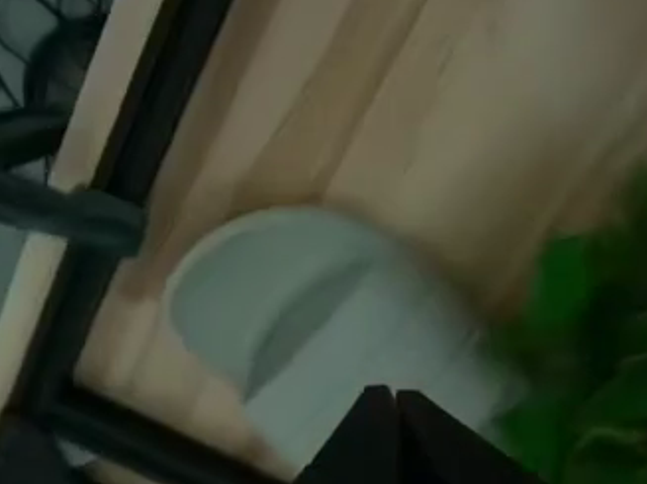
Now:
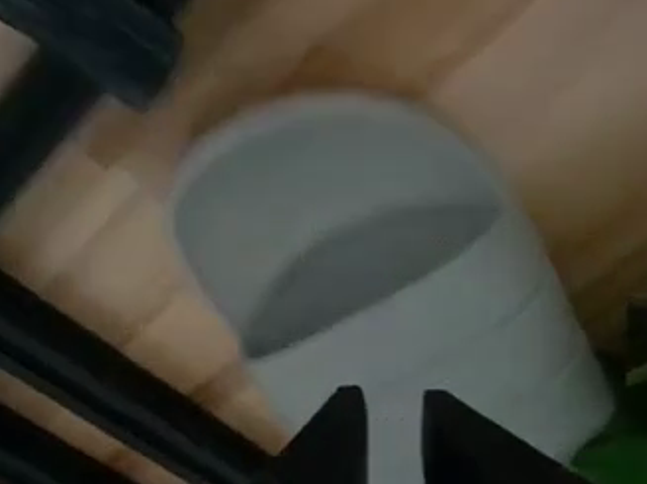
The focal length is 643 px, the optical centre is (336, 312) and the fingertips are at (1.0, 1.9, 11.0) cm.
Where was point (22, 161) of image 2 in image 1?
[81, 314]
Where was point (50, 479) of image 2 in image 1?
out of view
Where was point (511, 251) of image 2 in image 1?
[397, 279]
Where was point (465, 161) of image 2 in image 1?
[356, 231]
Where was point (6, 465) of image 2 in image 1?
out of view
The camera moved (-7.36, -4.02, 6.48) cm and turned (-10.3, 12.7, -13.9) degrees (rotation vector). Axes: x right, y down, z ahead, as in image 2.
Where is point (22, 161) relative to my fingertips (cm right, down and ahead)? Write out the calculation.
Same point in image 1: (81, 314)
Lens distortion: small
With the camera's turn undone = (81, 314) rotated by (10.3, -12.7, 13.9) degrees = (-88, 100)
Parallax in x = -88 - 22 = -110 px
Pixels from centre = -88 - 336 = -424 px
Depth = (focal length * move right - pixels from centre * move ahead) / parallax = (643 * (-7.36) - (-424) * 6.48) / (-110) = (-4732.48 - (-2747.52)) / (-110) = -1984.96 / (-110) = 18.0 cm
Right of the camera = (x - centre x) * depth / focal length = (22 - 336) * 18.0 / 643 = -8.8 cm
Down from the camera = (y - centre y) * depth / focal length = (161 - 312) * 18.0 / 643 = -4.2 cm
Offset = (right, down, depth) - fingertips = (-8.8, -4.2, 18.0) - (1.0, 1.9, 11.0) = (-9.8, -6.1, 7.0) cm
If I closed now, would that point be between the fingertips? no
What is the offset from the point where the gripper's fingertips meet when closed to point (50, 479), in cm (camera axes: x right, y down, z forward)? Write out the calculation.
Same point in image 1: out of view, so can't triangulate
Estimated depth ≈ 24.9 cm
Right of the camera = (x - centre x) * depth / focal length = (50 - 336) * 24.9 / 643 = -11.1 cm
Down from the camera = (y - centre y) * depth / focal length = (479 - 312) * 24.9 / 643 = 6.5 cm
Offset = (right, down, depth) - fingertips = (-11.1, 6.5, 24.9) - (1.0, 1.9, 11.0) = (-12.1, 4.6, 13.9) cm
If I closed now, would that point be between the fingertips? no
